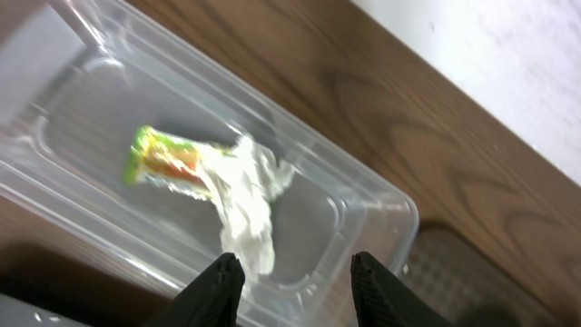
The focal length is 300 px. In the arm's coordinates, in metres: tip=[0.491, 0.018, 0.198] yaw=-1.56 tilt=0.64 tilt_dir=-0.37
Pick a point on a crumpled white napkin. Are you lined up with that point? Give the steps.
Crumpled white napkin: pixel (245, 204)
Going straight down, the gripper lands at: (241, 228)
Gap right in the picture ~ 0.002 m
Gap up in the picture ~ 0.020 m
Picture right, in the arm's axes = (cos(yaw), sin(yaw)) = (cos(-1.56), sin(-1.56)) = (0.011, -1.000)
Picture up, in the arm's axes = (-sin(yaw), cos(yaw)) = (1.000, 0.011)
Move = gap right * picture right + gap up * picture up = 0.002 * (0.011, -1.000) + 0.020 * (1.000, 0.011) = (0.020, -0.002) m
New position = tip + move = (0.491, 0.018) + (0.020, -0.002) = (0.511, 0.016) m
Length of the move = sqrt(0.020**2 + (-0.002)**2) = 0.02010 m
Lined up (within 0.02 m)? 0.02010 >= 0.02, so no
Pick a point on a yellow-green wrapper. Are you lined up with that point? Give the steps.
Yellow-green wrapper: pixel (163, 163)
Going straight down, the gripper lands at: (241, 228)
Gap right in the picture ~ -0.066 m
Gap up in the picture ~ 0.054 m
Picture right, in the arm's axes = (cos(yaw), sin(yaw)) = (cos(-1.56), sin(-1.56)) = (0.011, -1.000)
Picture up, in the arm's axes = (-sin(yaw), cos(yaw)) = (1.000, 0.011)
Move = gap right * picture right + gap up * picture up = -0.066 * (0.011, -1.000) + 0.054 * (1.000, 0.011) = (0.053, 0.067) m
New position = tip + move = (0.491, 0.018) + (0.053, 0.067) = (0.544, 0.085) m
Length of the move = sqrt(0.053**2 + 0.067**2) = 0.085 m
Lined up (within 0.02 m)? 0.085 >= 0.02, so no
